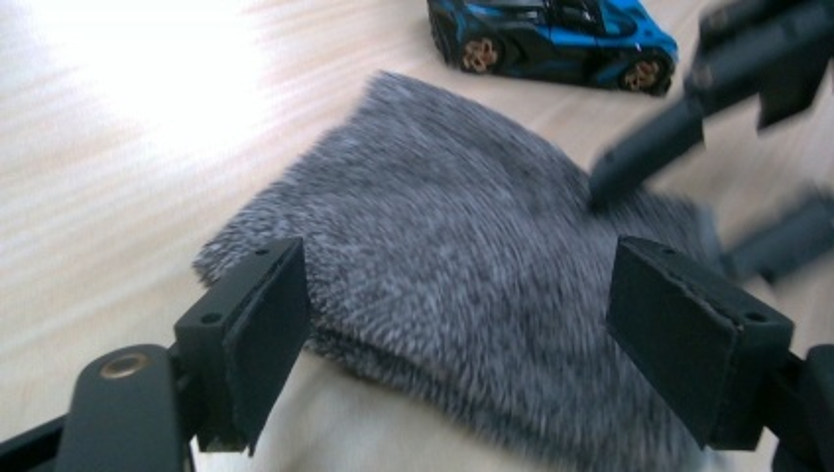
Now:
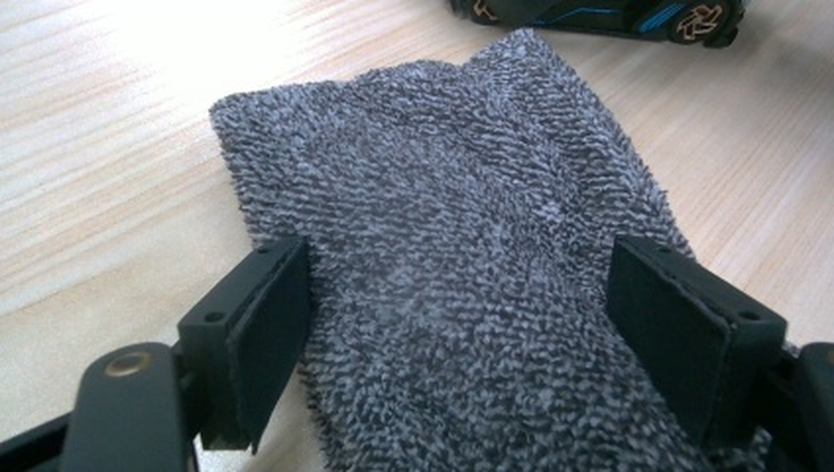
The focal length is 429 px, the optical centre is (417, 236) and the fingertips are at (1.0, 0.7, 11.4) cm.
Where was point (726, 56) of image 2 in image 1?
[664, 101]
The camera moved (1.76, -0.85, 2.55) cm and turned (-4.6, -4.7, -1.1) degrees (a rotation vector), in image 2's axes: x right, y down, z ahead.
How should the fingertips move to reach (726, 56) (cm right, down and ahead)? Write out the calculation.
Same point in image 1: (664, 101)
Lens distortion: small
With the camera's turn undone = (664, 101) rotated by (4.6, 4.7, 1.1) degrees = (725, 59)
Disparity in y = 59 - 56 = 3 px, too small to triangulate
Estimated depth: about 19.2 cm
Right of the camera: about 14.0 cm
Down from the camera: about -8.2 cm
Offset = (right, down, depth) - fingertips = (14.0, -8.2, 19.2) - (1.0, 0.7, 11.4) = (13.0, -8.9, 7.8) cm
Would the fingertips close on that exact spot? no
